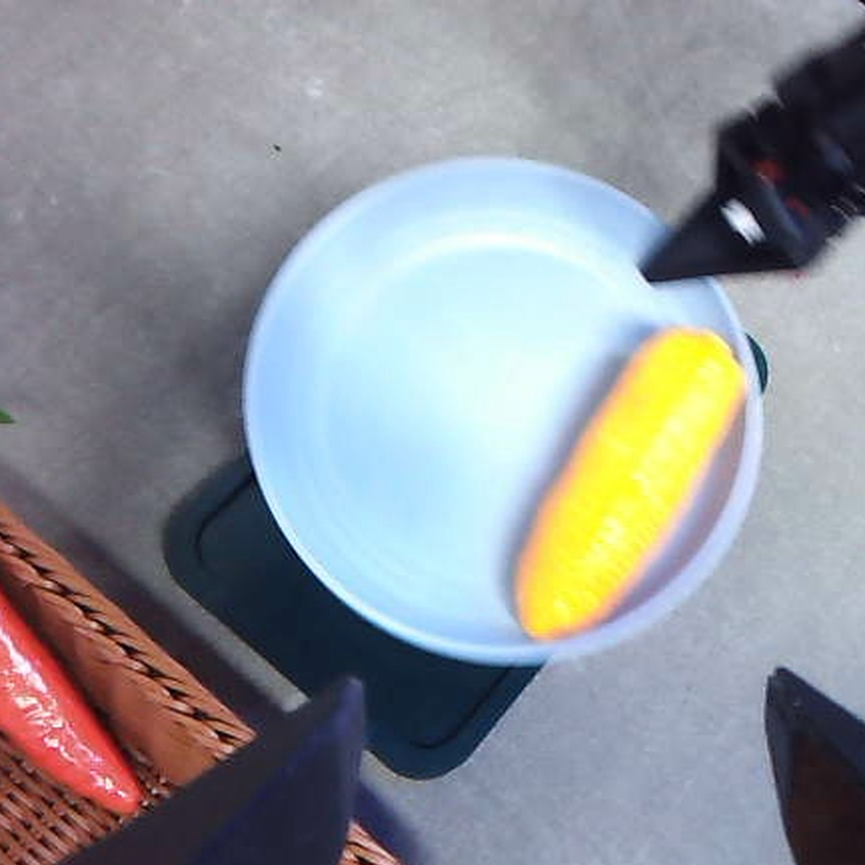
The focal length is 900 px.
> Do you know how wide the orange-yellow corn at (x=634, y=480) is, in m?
0.055 m
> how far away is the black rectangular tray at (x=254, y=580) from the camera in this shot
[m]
0.397 m
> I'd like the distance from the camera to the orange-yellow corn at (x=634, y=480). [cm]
37.0 cm
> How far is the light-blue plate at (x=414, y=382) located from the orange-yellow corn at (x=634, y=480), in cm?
10.9 cm
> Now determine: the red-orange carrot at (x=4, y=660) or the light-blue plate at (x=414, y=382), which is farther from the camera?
The light-blue plate
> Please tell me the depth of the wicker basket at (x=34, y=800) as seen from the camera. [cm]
35.6 cm
